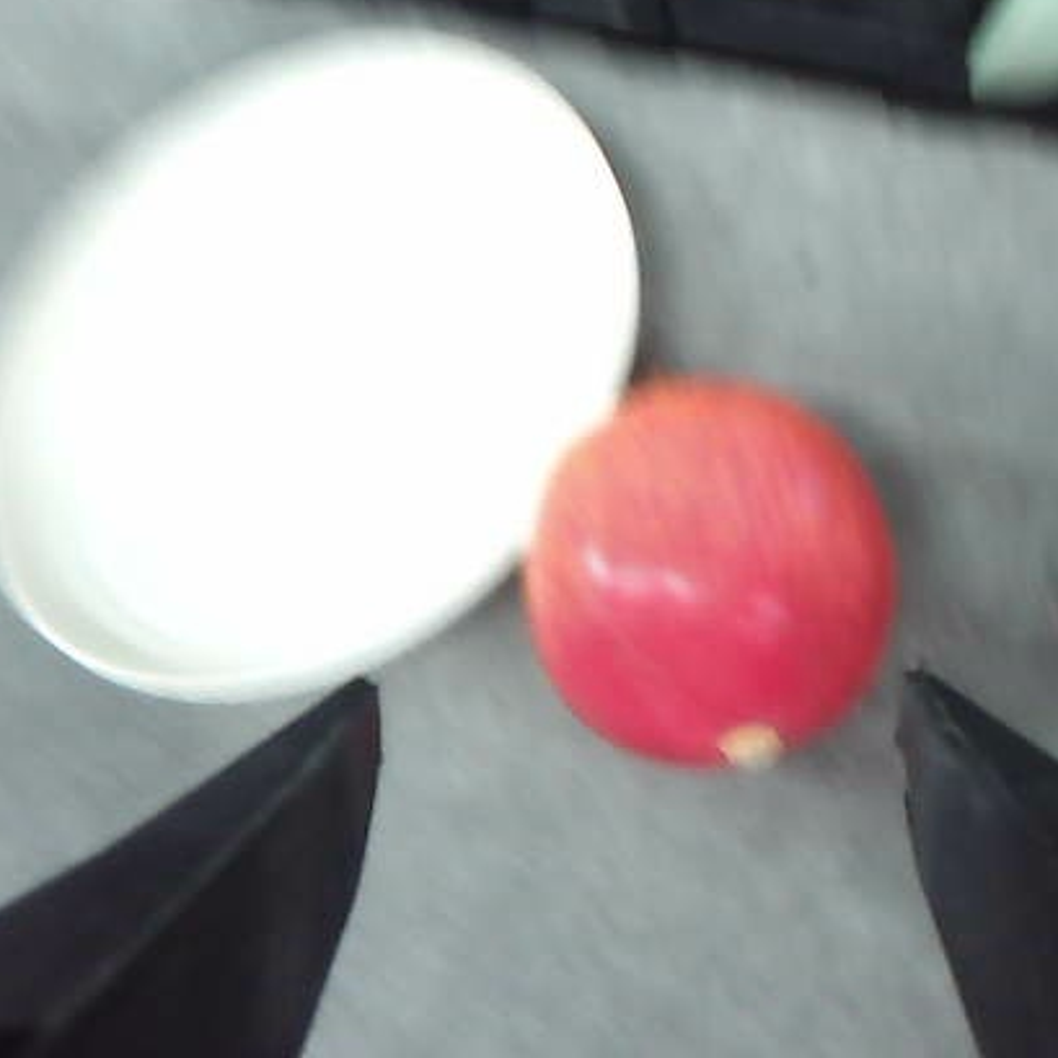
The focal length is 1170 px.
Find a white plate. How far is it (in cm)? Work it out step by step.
Pixel: (293, 366)
Edges: (101, 672), (501, 56)
Apparent span = sqrt((501 - 101)^2 + (672 - 56)^2) = 734 px
True span: about 20.2 cm
Distance from the camera = focal length * true span / apparent span = 1170 * 20.2 / 734 = 32.2 cm
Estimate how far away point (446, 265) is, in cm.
35.3
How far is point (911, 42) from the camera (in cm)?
30.8
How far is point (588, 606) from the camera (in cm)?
22.3
